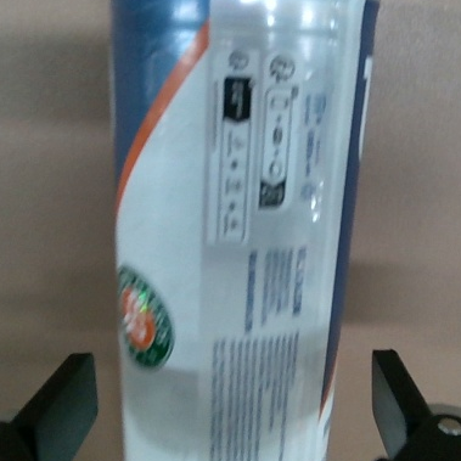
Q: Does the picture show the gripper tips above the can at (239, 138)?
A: No
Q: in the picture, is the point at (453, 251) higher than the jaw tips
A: Yes
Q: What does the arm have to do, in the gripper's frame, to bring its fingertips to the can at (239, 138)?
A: Right: 4 mm, up: 77 mm, back: 47 mm
